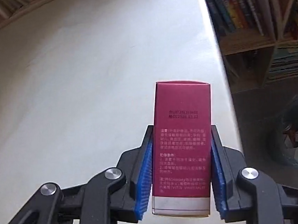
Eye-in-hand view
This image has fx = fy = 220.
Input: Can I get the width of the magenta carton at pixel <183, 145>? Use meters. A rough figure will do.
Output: approx. 0.03 m
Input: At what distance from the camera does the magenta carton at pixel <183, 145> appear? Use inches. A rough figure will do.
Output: approx. 4 in
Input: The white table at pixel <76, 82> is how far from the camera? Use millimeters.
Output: approx. 251 mm
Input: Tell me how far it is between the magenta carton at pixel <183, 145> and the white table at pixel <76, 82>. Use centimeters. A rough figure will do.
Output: approx. 21 cm
